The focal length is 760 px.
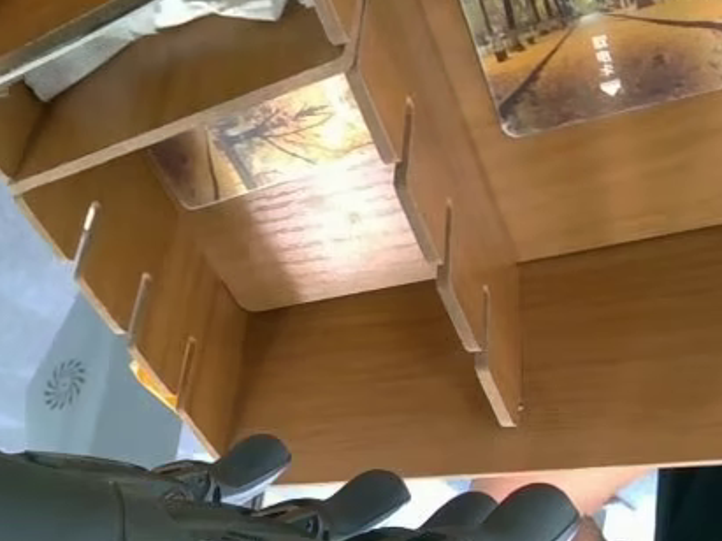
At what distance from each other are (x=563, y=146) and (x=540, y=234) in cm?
2.8

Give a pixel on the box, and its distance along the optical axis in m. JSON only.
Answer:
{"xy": [693, 346], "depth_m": 0.185}

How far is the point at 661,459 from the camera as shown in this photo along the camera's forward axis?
175mm

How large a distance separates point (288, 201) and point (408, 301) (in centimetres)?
4.7

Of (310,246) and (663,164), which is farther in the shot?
(310,246)

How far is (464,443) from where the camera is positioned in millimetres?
201

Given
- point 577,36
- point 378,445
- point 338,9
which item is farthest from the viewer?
point 378,445

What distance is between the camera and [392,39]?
16.4 centimetres

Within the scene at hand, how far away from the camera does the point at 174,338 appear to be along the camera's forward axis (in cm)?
23.1

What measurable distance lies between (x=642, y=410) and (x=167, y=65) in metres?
0.139

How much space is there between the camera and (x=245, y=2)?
0.164 metres

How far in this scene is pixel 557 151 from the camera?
0.196 meters

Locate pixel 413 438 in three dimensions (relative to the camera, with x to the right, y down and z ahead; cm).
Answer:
(1.5, 4.7, 21.0)

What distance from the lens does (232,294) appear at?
260mm

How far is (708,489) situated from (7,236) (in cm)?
182.3

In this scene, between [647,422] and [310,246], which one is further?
[310,246]

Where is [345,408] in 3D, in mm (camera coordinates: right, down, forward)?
(-5, 42, 226)

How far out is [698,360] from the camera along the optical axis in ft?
0.600
